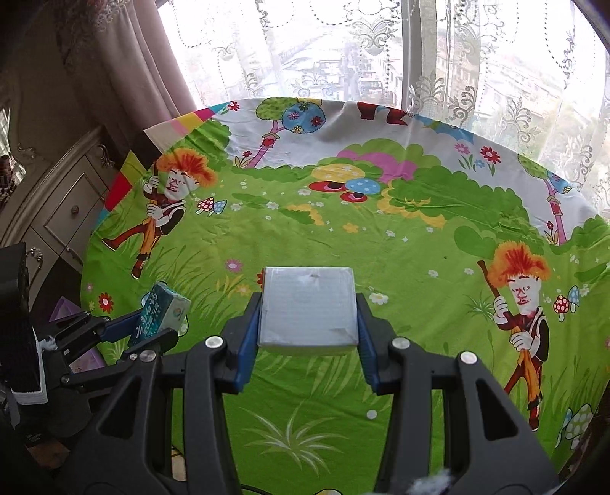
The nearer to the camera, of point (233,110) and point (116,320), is point (116,320).
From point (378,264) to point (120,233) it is 42.9 centimeters.
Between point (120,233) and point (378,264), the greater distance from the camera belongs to point (120,233).
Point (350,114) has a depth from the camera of 42.3 centimeters.
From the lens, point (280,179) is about 39.6 centimeters away.
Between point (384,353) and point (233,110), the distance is 59.2 centimeters.
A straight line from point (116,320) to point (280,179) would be 32.9 centimeters long.
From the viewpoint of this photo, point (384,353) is 7.0 centimeters away.
